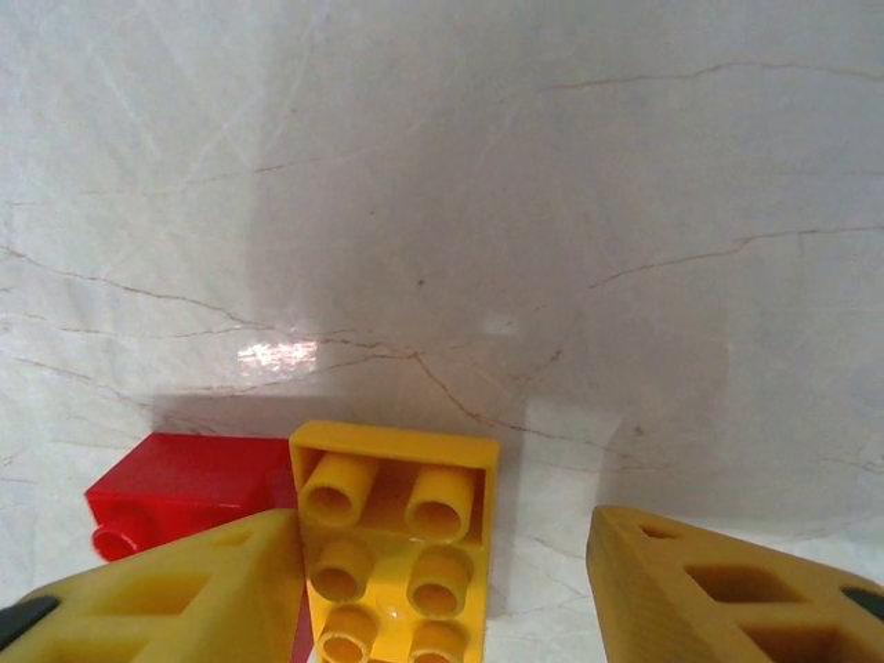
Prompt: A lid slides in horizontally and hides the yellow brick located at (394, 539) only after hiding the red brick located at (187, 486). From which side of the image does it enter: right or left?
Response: left

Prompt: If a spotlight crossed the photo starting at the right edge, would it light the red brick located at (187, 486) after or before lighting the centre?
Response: after

